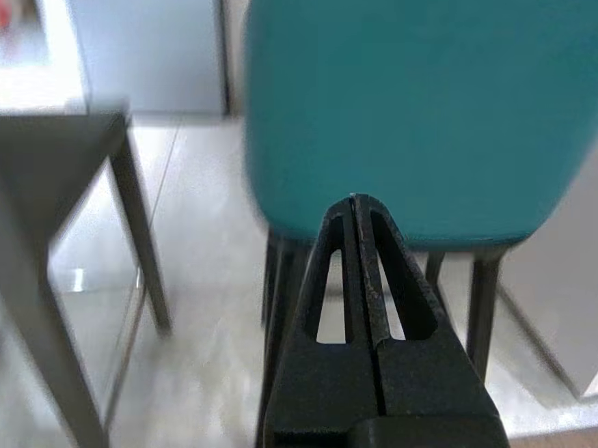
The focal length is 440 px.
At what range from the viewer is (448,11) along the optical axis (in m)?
0.325

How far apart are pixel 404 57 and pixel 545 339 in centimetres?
86.4

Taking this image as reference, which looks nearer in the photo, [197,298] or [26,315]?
[26,315]

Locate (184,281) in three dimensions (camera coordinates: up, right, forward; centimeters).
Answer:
(-16.2, -32.0, 125.3)

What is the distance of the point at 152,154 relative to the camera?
190.4cm

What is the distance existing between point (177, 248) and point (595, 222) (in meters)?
1.096

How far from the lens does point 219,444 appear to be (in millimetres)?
865

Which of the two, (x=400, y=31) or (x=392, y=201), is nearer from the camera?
(x=400, y=31)

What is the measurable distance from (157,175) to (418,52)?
1.543m

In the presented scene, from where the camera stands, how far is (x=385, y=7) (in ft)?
1.065

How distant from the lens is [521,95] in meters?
0.374

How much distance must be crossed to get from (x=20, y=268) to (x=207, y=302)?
2.496 feet

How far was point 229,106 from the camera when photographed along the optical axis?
7.322ft

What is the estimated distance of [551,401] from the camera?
948 mm

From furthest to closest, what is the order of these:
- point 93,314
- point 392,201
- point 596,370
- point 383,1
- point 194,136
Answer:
point 194,136, point 93,314, point 596,370, point 392,201, point 383,1

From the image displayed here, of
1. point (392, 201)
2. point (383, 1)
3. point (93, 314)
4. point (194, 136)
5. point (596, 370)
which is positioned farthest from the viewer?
point (194, 136)

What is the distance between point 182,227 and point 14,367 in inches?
24.04

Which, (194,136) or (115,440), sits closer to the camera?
(115,440)

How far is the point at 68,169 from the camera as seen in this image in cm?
55.1

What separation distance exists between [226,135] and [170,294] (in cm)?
107.8

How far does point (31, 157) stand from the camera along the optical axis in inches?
22.62

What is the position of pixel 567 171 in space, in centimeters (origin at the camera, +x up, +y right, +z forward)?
(5.5, 27.7, 44.0)

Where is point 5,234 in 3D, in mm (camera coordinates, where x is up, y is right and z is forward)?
(-10, -270, 417)
